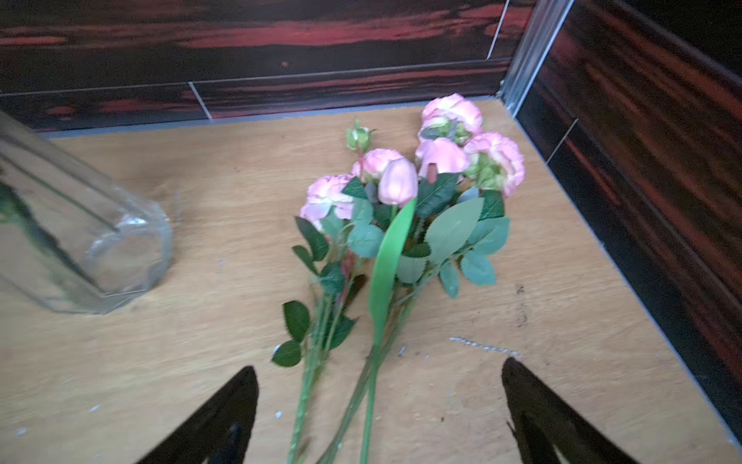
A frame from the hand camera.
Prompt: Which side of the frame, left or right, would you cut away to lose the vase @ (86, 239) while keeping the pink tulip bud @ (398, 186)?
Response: Left.

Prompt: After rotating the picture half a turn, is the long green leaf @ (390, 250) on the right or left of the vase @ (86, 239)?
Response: Left.

